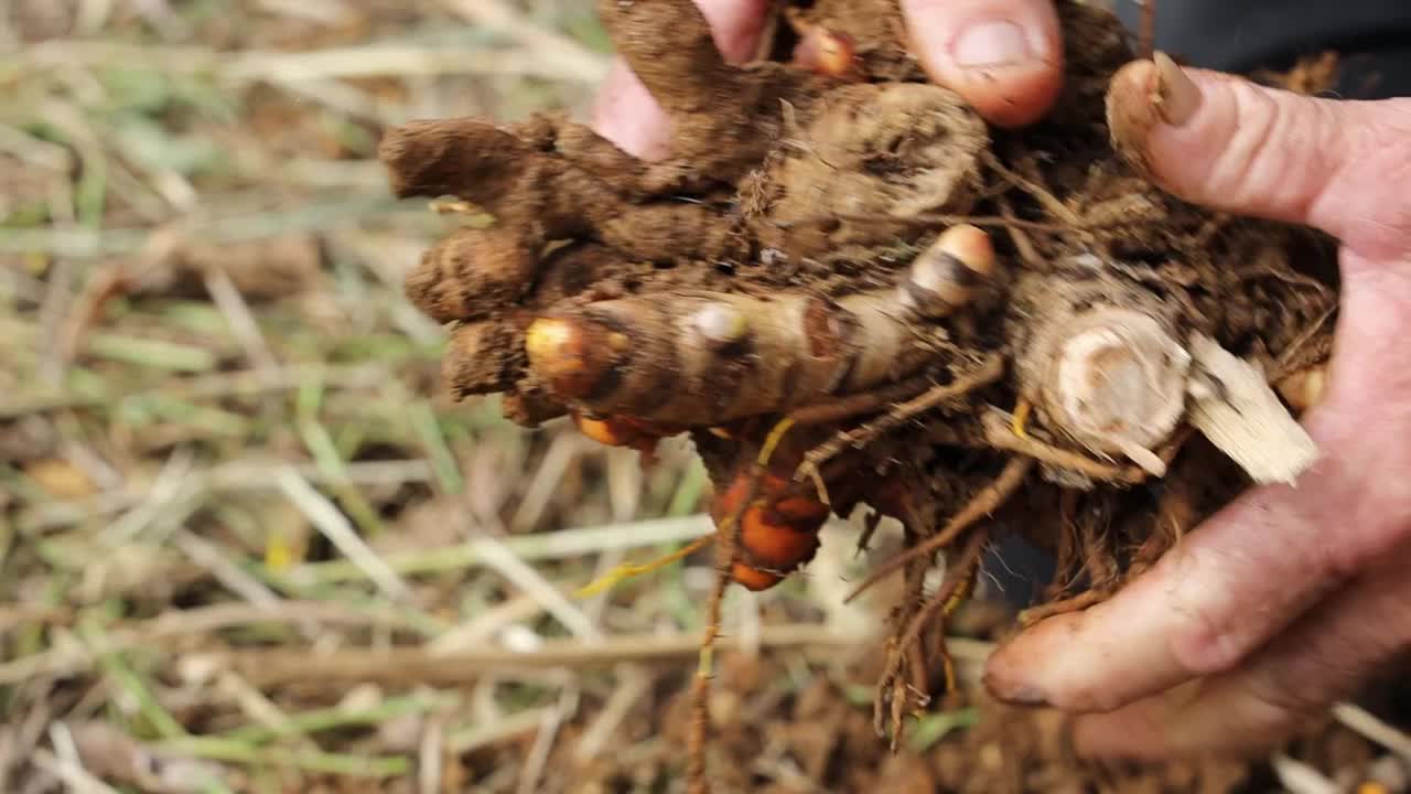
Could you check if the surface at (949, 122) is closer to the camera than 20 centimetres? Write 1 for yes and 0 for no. 0
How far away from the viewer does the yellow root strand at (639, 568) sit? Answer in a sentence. It's 30.2 centimetres away.
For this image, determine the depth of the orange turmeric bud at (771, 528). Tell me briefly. 31.1 centimetres, roughly.
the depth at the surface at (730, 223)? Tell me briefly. Close to 29.1 centimetres.
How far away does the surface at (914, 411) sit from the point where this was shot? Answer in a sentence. Its depth is about 28.3 centimetres.
